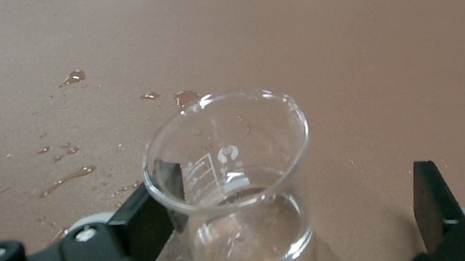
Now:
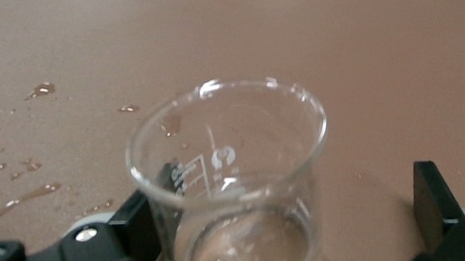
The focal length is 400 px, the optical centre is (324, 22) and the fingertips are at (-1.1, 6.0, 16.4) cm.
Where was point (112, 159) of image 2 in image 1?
[137, 145]
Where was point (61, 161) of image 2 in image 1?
[94, 146]
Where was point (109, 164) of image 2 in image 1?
[135, 149]
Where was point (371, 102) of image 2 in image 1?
[372, 91]
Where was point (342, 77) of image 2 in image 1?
[345, 66]
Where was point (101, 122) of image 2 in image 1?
[126, 109]
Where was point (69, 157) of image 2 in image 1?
[101, 142]
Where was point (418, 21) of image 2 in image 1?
[422, 3]
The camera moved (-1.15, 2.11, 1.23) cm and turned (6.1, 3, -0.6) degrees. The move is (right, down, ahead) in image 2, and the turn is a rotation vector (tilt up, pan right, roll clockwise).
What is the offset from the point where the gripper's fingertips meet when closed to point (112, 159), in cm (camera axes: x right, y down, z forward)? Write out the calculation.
Same point in image 1: (137, 145)
Lens distortion: small
Without the rotation = (137, 145) rotated by (-6.1, -3, 0.6) degrees = (101, 195)
Parallax in y = 195 - 159 = 36 px
Pixels from centre = 195 - 22 = 173 px
Depth = (focal length · move down - pixels from centre · move ahead) / parallax = (400 · 2.11 - 173 · 1.23) / 36 = (844 - 212.79) / 36 = 631.21 / 36 = 17.5 cm
Right of the camera ≈ -9.4 cm
Down from the camera ≈ 6.1 cm
Offset = (right, down, depth) - fingertips = (-9.4, 6.1, 17.5) - (-1.1, 6.0, 16.4) = (-8.3, 0.1, 1.1) cm
Between the fingers? no
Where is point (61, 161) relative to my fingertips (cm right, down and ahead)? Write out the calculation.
Same point in image 1: (94, 146)
Lens distortion: small
Without the rotation = (94, 146) rotated by (-6.1, -3, 0.6) degrees = (53, 197)
Parallax in y = 197 - 161 = 36 px
Pixels from centre = 197 - 22 = 175 px
Depth = (focal length · move down - pixels from centre · move ahead) / parallax = (400 · 2.11 - 175 · 1.23) / 36 = (844 - 215.25) / 36 = 628.75 / 36 = 17.5 cm
Right of the camera ≈ -11.7 cm
Down from the camera ≈ 6.2 cm
Offset = (right, down, depth) - fingertips = (-11.7, 6.2, 17.5) - (-1.1, 6.0, 16.4) = (-10.6, 0.2, 1.1) cm
Between the fingers? no
